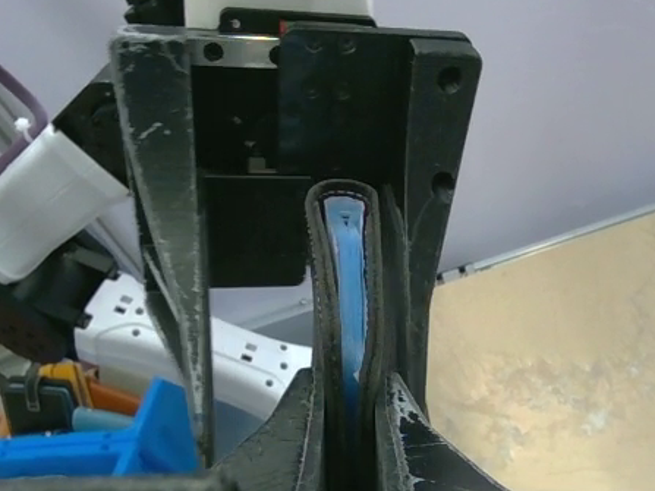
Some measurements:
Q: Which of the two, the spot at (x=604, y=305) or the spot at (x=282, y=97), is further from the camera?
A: the spot at (x=604, y=305)
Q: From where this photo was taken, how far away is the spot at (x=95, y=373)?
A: 73.4 centimetres
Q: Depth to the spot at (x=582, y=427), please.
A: 54.6 centimetres
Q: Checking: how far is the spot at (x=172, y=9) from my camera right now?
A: 26.0 centimetres
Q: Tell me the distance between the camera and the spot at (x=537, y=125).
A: 69.3 centimetres
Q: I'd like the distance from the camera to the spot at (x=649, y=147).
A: 70.9 centimetres
